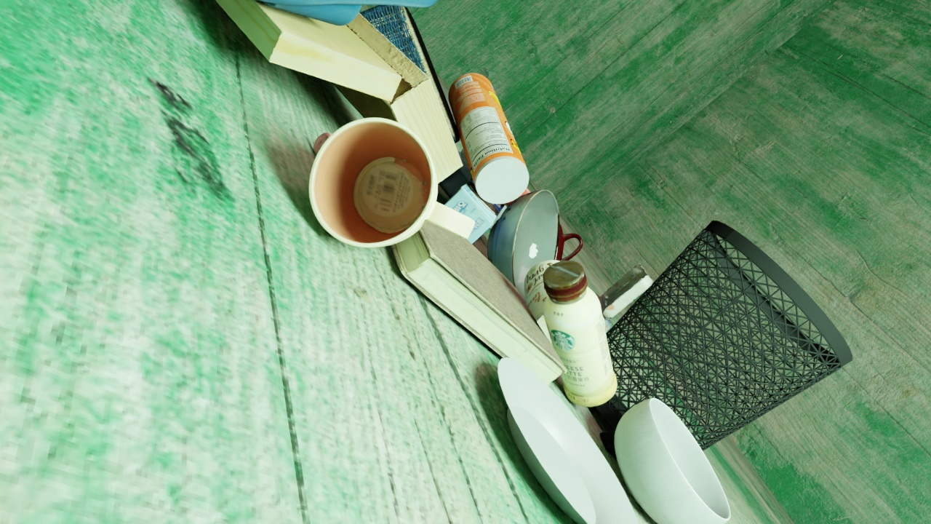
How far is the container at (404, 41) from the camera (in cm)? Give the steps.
Edge pixels: (364, 10), (459, 140)
Actual span across the view ≈ 20.9 cm
Span in the image = √((459 - 364)² + (140 - 10)²) = 161 px
Focal length ≈ 670 px
Distance from the camera = focal length · actual span / span in the image = 670 · 20.9 / 161 = 87.0 cm
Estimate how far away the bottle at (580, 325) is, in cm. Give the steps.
Edge pixels: (562, 260), (594, 406)
Actual span across the view ≈ 15.0 cm
Span in the image = √((594 - 562)² + (406 - 260)²) = 149 px
Distance from the camera = focal length · actual span / span in the image = 670 · 15.0 / 149 = 67.4 cm
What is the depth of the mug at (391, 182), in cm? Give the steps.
Edge pixels: (317, 221), (472, 221)
Actual span across the view ≈ 11.2 cm
Span in the image = 472 - 317 = 155 px
Distance from the camera = focal length · actual span / span in the image = 670 · 11.2 / 155 = 48.4 cm
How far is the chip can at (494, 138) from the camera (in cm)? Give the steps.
Edge pixels: (465, 74), (508, 203)
Actual span across the view ≈ 16.9 cm
Span in the image = √((508 - 465)² + (203 - 74)²) = 136 px
Distance from the camera = focal length · actual span / span in the image = 670 · 16.9 / 136 = 83.3 cm
